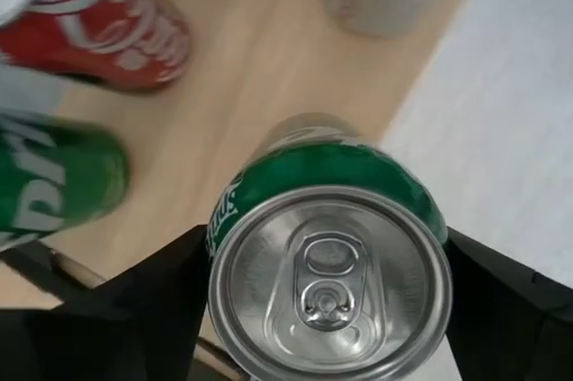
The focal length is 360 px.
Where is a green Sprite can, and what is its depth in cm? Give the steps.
Position in the image: (330, 290)
Endpoints: (207, 247), (441, 247)
Size in the image = 441 - 207 = 234 px
Actual size ≈ 5.5 cm
Distance = focal length · actual size / size in the image = 360 · 5.5 / 234 = 8.5 cm
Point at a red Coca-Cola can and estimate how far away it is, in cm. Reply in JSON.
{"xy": [99, 32], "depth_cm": 13.3}
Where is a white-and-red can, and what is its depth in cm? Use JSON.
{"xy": [377, 8], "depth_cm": 16.9}
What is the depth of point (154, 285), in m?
0.069
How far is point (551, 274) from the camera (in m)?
0.354
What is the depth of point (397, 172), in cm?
8.6
